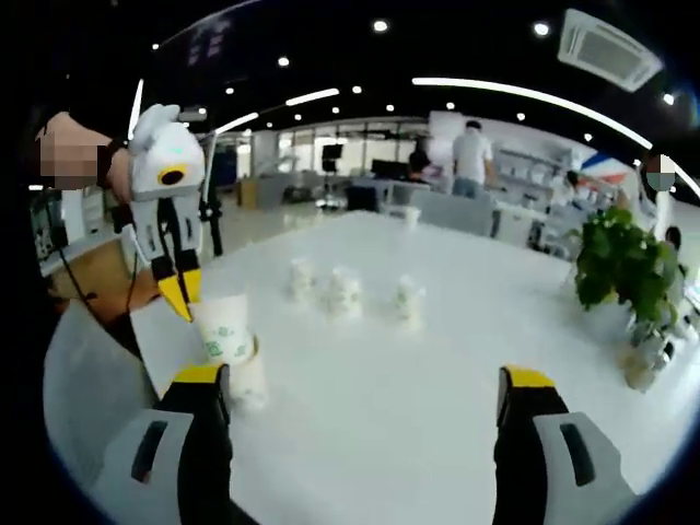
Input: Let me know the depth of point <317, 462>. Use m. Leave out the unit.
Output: 0.174
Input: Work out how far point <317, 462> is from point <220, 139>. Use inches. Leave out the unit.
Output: 249.6
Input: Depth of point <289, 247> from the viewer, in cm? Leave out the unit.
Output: 73.3
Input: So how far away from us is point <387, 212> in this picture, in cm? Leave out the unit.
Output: 250.9
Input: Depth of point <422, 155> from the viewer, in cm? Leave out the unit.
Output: 222.7
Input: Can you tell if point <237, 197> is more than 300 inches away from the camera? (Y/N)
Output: N
